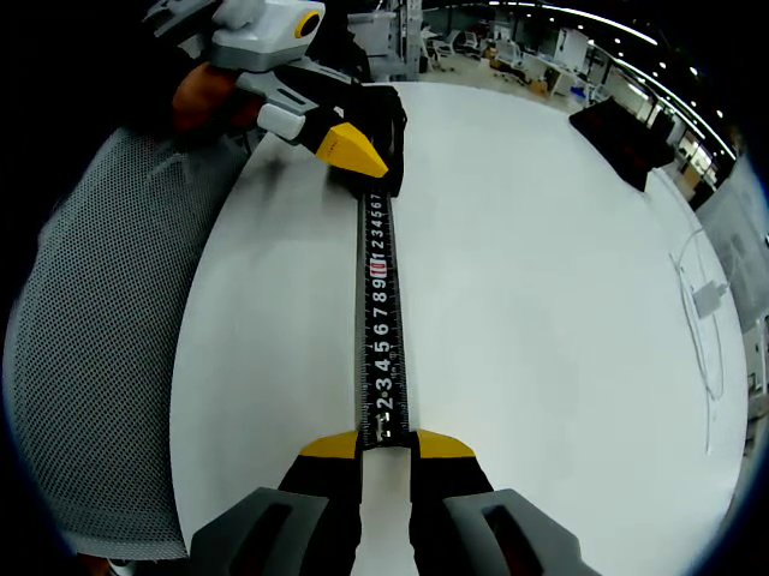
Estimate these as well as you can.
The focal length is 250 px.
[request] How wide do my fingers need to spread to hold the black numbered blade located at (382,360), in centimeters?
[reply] Approx. 2.2 cm.
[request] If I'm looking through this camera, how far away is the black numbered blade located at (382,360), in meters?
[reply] Approx. 0.120 m.
